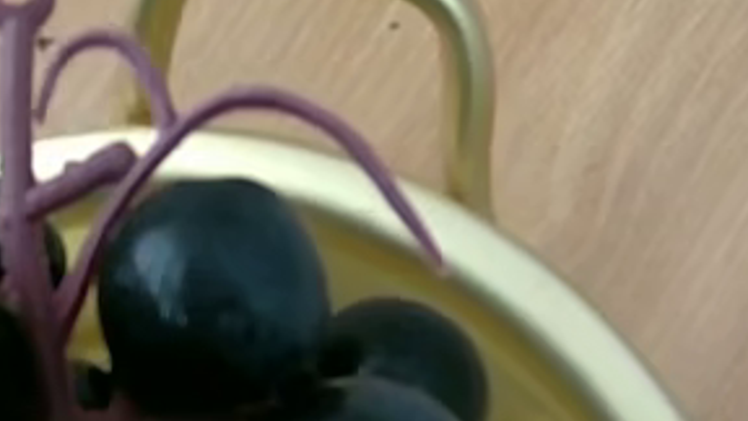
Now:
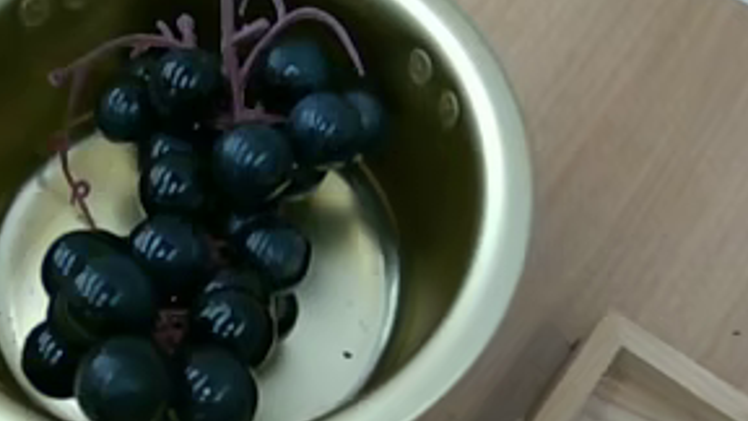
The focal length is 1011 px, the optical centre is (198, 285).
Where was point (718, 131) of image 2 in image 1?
out of view
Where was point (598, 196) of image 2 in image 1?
out of view
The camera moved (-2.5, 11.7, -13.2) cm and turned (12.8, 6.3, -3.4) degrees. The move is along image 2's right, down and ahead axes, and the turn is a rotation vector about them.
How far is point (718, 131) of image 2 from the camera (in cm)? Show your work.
In image 1: out of view, so can't triangulate
Depth by eye ≈ 32.8 cm
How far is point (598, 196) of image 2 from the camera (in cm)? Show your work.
In image 1: out of view, so can't triangulate
Depth by eye ≈ 31.9 cm
